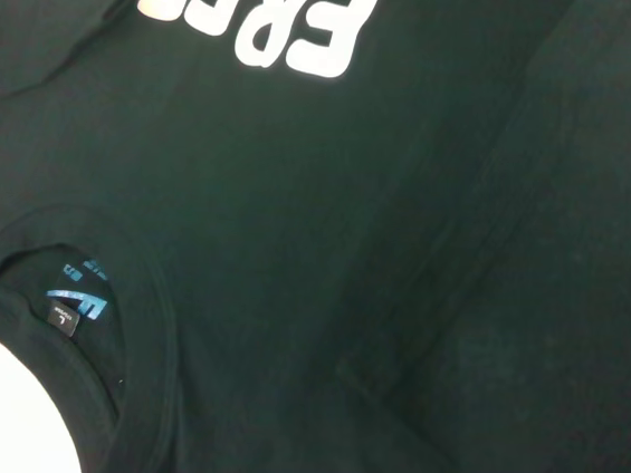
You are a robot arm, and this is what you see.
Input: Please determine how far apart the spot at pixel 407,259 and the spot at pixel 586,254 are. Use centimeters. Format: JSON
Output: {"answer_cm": 6.3}
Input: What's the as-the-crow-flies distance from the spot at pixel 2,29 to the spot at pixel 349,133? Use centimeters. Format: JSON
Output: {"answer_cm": 28.7}
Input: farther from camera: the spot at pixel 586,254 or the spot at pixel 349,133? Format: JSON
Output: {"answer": "spot at pixel 349,133"}
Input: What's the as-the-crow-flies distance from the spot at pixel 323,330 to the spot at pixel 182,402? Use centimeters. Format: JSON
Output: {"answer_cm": 7.1}
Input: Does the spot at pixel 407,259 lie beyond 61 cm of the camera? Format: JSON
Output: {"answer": false}
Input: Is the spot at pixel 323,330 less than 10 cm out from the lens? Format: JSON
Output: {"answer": false}
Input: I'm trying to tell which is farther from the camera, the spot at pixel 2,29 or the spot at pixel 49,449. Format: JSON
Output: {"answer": "spot at pixel 2,29"}
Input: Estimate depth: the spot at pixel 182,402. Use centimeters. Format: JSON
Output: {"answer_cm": 28.6}
